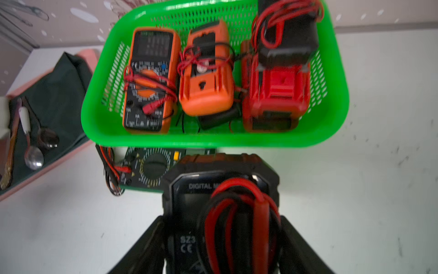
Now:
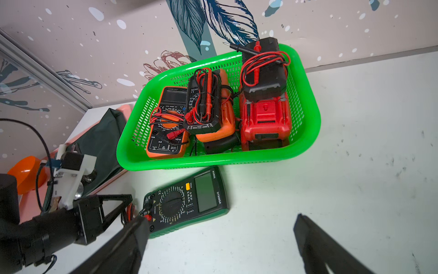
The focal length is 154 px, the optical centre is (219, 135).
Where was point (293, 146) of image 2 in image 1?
[311, 133]
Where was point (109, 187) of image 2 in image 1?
[77, 157]
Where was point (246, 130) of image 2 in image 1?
[254, 105]
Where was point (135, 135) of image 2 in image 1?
[105, 96]
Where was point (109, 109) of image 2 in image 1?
[65, 53]
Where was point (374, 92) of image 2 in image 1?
[393, 70]
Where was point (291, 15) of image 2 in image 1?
out of view
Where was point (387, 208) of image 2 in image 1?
[383, 196]
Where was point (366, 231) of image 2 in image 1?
[361, 217]
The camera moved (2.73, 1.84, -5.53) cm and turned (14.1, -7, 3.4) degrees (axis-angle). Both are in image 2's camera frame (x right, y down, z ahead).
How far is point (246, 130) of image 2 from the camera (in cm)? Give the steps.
In image 1: (254, 105)
Lens distortion: small
Corrected for the turn = (254, 105) rotated by (-14.1, 7, -3.4) degrees = (273, 140)
Shift in x = 273 - 246 = 27 px
Pixels from centre = 273 - 219 = 54 px
Depth = (focal length · move right - pixels from centre · move ahead) / shift = (154 · 2.73 - 54 · (-5.53)) / 27 = (420.42 - (-298.62)) / 27 = 719.04 / 27 = 26.6 cm
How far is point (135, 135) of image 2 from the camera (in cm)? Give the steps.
In image 1: (105, 96)
Lens distortion: small
Corrected for the turn = (105, 96) rotated by (-14.1, 7, -3.4) degrees = (133, 142)
Shift in y = 142 - 135 = 7 px, too small to triangulate
Estimated depth ≈ 34.3 cm
